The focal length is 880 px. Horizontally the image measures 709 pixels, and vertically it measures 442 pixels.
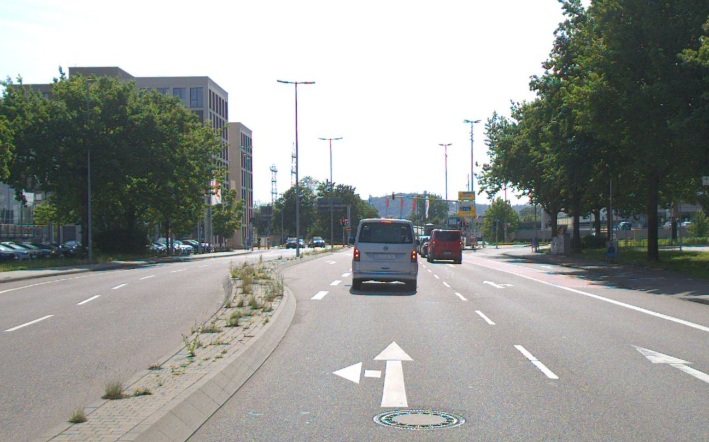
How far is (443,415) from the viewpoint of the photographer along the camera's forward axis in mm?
7543

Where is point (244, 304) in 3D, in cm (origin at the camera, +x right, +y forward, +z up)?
(-210, 1697, -153)

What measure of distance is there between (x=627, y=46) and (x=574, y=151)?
11.7 meters

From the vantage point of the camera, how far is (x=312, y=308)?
1852 cm

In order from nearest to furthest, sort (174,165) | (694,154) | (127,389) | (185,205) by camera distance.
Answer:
(127,389) → (694,154) → (174,165) → (185,205)

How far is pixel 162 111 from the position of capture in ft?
192

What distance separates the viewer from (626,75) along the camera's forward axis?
35.8 m

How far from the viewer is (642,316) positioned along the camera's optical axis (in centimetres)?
1683

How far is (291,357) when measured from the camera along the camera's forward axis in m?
11.0

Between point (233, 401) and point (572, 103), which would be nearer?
point (233, 401)

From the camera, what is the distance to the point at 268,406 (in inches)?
313

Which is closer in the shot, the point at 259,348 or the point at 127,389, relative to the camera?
the point at 127,389

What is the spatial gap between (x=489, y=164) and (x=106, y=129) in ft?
115

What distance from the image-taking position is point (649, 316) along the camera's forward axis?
661 inches

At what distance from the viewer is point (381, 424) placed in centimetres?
714

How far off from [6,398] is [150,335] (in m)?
5.18

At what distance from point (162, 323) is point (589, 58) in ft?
89.6

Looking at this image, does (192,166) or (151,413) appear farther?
(192,166)

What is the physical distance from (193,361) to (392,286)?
1741 cm

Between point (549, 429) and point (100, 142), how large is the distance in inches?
1909

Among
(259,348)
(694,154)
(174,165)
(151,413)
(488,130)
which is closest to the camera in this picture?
(151,413)

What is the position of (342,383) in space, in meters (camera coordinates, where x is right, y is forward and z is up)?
(-0.12, 9.25, -1.62)

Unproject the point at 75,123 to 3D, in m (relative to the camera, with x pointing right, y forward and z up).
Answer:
(-15.76, 51.20, 5.25)
